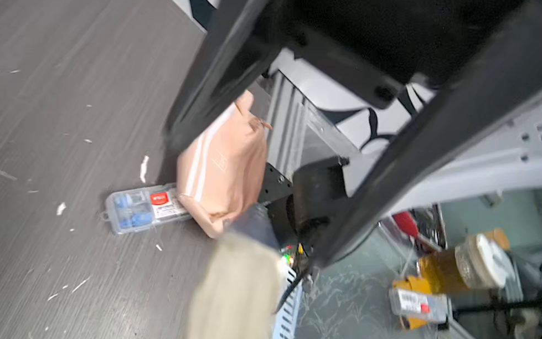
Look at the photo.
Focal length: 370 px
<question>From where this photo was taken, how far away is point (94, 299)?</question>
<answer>Roughly 32.6 cm.</answer>
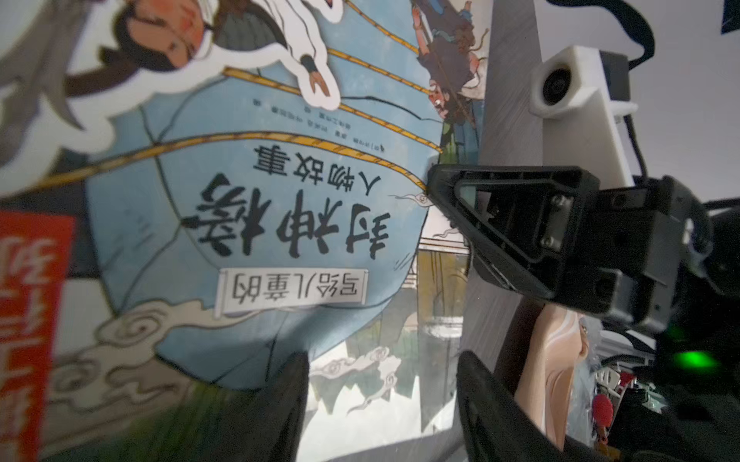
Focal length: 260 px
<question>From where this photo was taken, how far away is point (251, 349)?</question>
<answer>Roughly 8.5 cm.</answer>
